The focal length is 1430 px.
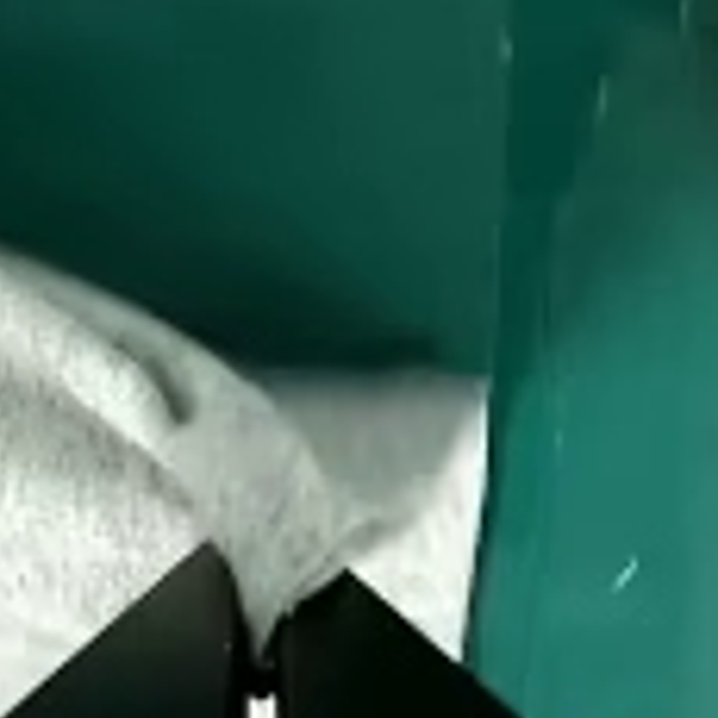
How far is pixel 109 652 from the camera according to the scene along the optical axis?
128 mm

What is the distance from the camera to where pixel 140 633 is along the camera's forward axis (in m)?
0.133

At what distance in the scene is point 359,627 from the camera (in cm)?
13.8

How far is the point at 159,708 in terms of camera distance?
0.116 meters

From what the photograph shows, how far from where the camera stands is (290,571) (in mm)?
153
